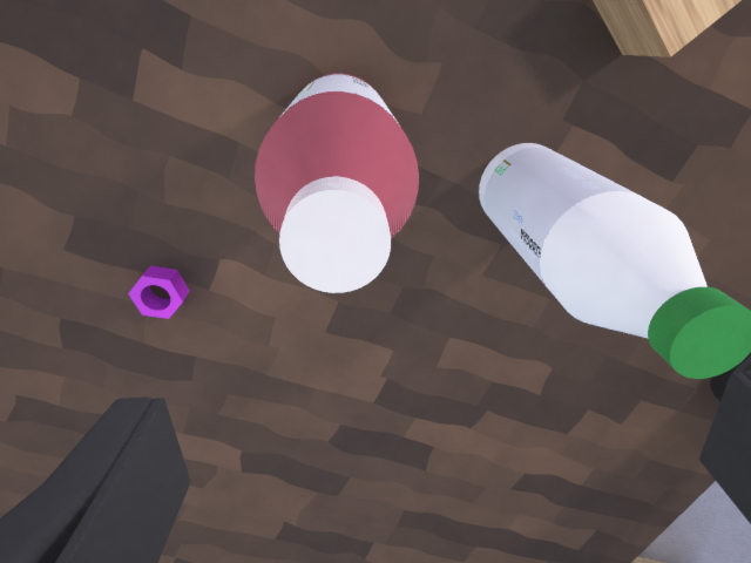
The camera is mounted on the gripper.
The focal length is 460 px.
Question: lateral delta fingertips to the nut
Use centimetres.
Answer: 17.0 centimeters left

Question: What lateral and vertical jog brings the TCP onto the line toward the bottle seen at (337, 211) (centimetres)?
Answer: 2.1 centimeters left, 2.0 centimeters up

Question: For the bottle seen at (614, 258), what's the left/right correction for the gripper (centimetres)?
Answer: 8.5 centimeters right

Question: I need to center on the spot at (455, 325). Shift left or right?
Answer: Right

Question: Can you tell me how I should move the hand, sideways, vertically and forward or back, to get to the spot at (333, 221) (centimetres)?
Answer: 2.2 centimeters left, 1.7 centimeters up, 5.7 centimeters forward

